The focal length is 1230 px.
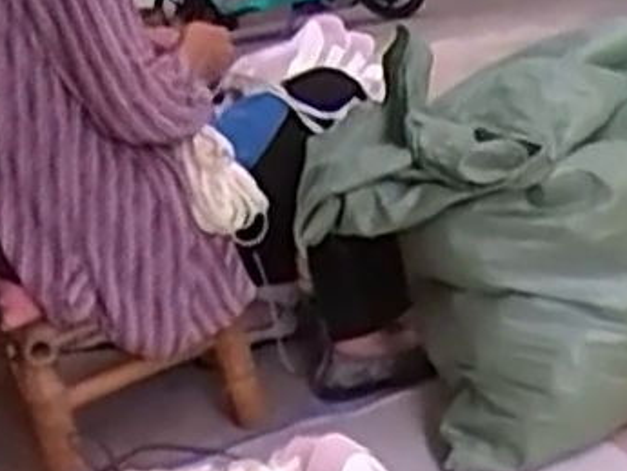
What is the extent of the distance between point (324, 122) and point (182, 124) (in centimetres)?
21.0

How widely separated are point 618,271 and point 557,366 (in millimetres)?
131

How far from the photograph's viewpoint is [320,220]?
1420 millimetres

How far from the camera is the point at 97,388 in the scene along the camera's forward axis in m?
1.672

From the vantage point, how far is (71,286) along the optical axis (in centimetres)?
154.5

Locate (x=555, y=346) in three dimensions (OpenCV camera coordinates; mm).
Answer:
(274, 127, 1385)

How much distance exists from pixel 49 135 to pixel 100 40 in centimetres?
13.8

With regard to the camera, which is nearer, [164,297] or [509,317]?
[509,317]

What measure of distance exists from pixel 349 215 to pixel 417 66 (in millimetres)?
219

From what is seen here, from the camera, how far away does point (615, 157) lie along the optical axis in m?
1.418

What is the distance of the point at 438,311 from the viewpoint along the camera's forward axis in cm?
154.7

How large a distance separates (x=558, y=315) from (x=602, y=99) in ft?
1.053

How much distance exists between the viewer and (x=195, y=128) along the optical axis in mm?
1533

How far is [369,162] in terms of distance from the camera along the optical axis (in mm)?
1402

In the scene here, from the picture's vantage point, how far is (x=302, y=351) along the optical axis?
6.338ft

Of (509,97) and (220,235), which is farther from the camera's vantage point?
(220,235)

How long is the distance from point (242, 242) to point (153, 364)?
19.4 cm

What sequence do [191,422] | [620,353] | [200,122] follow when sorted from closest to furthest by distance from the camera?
[620,353], [200,122], [191,422]

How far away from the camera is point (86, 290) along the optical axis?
155.0 centimetres

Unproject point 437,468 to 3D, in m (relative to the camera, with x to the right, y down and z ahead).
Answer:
(0.152, 0.287, 1.515)

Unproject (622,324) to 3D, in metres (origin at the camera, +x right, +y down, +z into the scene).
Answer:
(0.353, 0.103, 1.381)

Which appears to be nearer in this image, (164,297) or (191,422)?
(164,297)

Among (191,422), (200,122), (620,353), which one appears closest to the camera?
(620,353)
